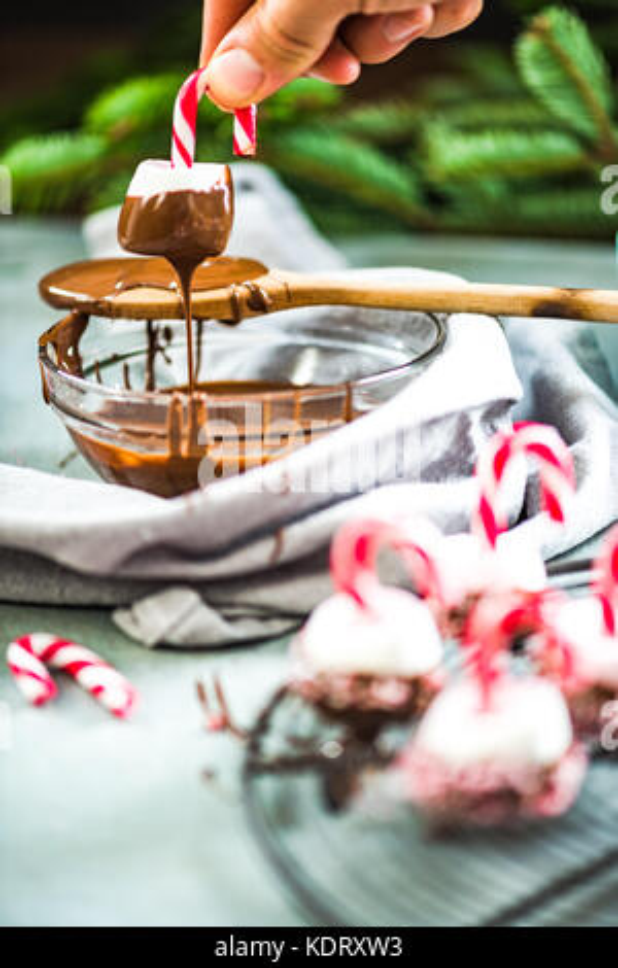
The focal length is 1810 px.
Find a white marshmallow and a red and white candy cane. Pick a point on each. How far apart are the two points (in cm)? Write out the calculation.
White marshmallow: pixel (497, 728), depth ≈ 45.5 cm
Red and white candy cane: pixel (503, 460), depth ≈ 53.0 cm
Difference in the image plane ≈ 6.9 cm
Depth difference = 53.0 − 45.5 = 7.5 cm
Total distance = √(difference in the image plane² + depth difference²) = √(6.9² + 7.5²) = 10.2 cm
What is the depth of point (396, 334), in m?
0.658
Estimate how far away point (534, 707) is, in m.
0.457
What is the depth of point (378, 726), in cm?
47.3
